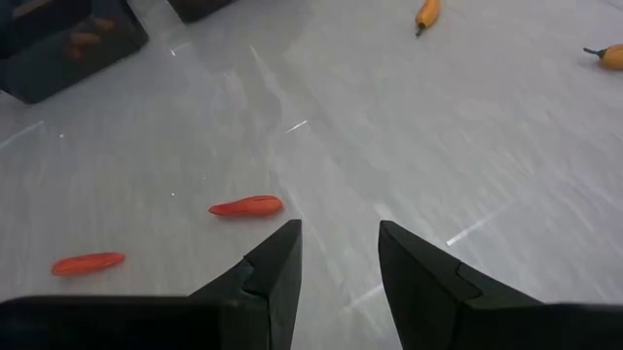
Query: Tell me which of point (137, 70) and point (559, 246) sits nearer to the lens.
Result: point (559, 246)
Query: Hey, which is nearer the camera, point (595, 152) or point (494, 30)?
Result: point (595, 152)
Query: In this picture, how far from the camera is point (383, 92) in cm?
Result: ~28.7 cm
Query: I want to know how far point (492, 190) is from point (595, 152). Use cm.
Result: ~7.6 cm
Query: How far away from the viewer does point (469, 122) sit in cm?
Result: ~25.2 cm
